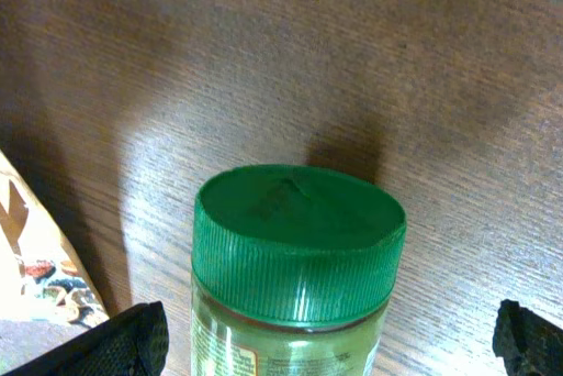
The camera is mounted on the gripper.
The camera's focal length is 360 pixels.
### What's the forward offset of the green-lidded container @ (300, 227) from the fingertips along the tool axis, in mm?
approx. 10 mm

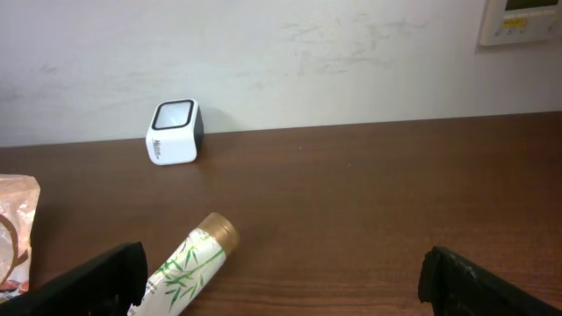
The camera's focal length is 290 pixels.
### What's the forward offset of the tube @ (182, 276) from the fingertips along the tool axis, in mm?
approx. 122 mm

